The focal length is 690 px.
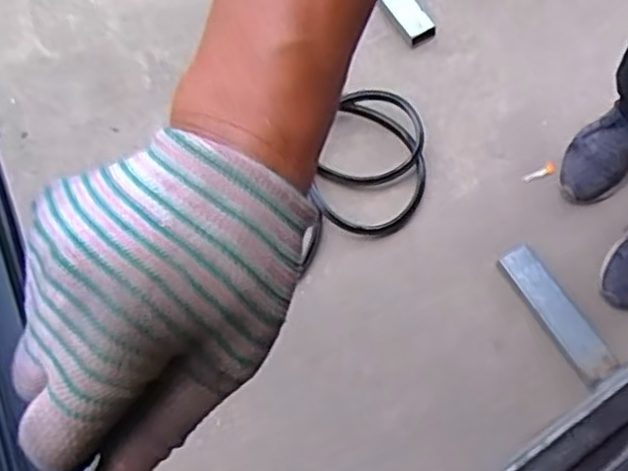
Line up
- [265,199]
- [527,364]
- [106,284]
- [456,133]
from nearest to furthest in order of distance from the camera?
[106,284]
[265,199]
[527,364]
[456,133]

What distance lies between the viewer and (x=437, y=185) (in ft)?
3.939

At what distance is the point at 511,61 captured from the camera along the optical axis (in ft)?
4.105

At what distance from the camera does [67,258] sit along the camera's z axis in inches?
9.23

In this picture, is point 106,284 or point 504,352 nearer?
point 106,284

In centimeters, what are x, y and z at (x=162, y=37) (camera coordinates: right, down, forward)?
(-29.3, -38.8, 133.0)

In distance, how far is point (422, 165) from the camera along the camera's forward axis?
1.208 metres

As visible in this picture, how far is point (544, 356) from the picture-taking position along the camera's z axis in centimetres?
108.5

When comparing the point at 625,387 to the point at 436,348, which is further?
the point at 436,348

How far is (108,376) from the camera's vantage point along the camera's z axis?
229 mm

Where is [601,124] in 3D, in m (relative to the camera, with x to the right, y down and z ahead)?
(0.490, -0.189, 1.132)

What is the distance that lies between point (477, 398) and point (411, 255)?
24.1 centimetres

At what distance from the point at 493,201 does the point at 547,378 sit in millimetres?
300

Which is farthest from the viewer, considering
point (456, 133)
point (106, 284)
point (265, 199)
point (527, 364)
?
point (456, 133)

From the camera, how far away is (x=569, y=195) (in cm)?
115.1

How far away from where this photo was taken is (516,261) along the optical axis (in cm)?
111.9

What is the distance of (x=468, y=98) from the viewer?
123.8 cm

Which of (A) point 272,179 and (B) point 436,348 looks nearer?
(A) point 272,179

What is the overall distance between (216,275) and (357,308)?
2.897 ft

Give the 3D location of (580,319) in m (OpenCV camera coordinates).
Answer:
(0.415, 0.127, 1.073)

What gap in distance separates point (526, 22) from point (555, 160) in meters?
0.275

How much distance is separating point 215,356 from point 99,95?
116.5 centimetres

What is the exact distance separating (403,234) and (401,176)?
0.104 m
